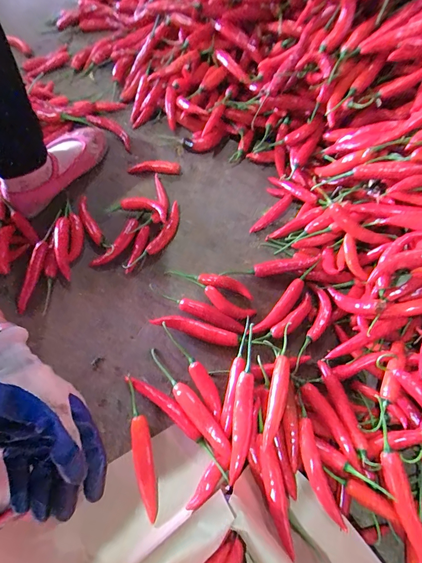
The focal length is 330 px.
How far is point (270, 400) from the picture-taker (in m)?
0.441

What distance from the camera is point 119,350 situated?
49.9 cm

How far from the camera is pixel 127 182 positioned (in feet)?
2.061

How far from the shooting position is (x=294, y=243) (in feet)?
1.835

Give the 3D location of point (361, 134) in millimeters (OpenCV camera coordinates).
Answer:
(226, -220, 501)

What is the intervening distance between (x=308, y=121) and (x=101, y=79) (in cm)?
47.6

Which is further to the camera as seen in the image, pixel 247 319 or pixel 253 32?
pixel 253 32

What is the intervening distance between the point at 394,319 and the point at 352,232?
145 mm

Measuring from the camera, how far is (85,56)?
30.09 inches

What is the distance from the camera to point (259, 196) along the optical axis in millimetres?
624

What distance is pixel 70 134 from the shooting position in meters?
0.633

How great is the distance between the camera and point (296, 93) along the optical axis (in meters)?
0.550

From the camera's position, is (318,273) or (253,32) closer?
(318,273)

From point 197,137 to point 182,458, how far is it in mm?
550

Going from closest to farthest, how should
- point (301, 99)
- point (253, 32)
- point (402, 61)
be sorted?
point (402, 61), point (301, 99), point (253, 32)

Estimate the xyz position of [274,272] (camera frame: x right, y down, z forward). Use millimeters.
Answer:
(103, -15, 547)

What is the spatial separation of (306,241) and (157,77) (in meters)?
0.447

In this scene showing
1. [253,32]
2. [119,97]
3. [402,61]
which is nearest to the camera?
[402,61]

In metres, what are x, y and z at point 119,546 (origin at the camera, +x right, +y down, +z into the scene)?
(-0.110, 0.318, 0.401)

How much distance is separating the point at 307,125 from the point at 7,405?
57.6 cm

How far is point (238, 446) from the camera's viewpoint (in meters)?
0.424

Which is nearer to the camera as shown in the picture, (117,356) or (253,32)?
(117,356)

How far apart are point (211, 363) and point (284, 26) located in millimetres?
579
